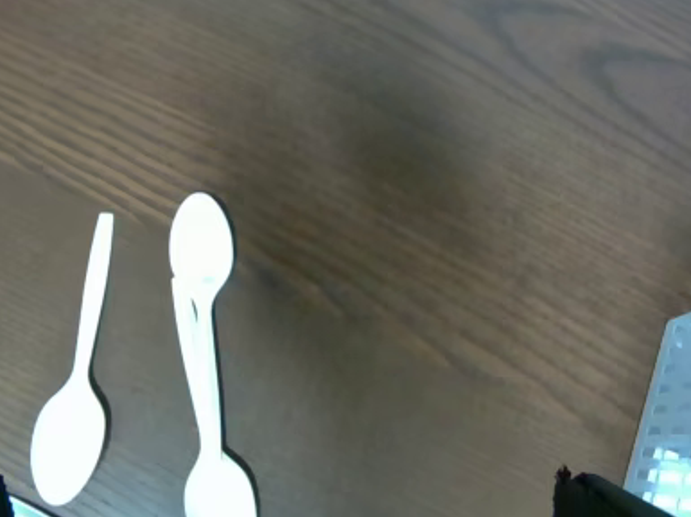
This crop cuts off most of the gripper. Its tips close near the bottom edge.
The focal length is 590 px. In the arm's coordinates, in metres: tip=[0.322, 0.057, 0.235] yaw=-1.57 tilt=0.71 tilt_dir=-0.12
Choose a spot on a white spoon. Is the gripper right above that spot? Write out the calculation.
White spoon: pixel (219, 487)
Going straight down, the gripper lands at: (230, 464)
Error right in the image: about -0.006 m
Error up in the image: about -0.013 m
Image right, in the arm's axes = (cos(yaw), sin(yaw)) = (cos(-1.57), sin(-1.57)) = (0.001, -1.000)
Image up, in the arm's axes = (-sin(yaw), cos(yaw)) = (1.000, 0.001)
Move = error right * image right + error up * image up = -0.006 * (0.001, -1.000) + (-0.013) * (1.000, 0.001) = (-0.013, 0.006) m
Target = tip + move = (0.322, 0.057) + (-0.013, 0.006) = (0.309, 0.063) m
Distance to move = sqrt((-0.013)^2 + 0.006^2) = 0.014 m
Lined up (within 0.02 m)? 0.014 < 0.02, so yes
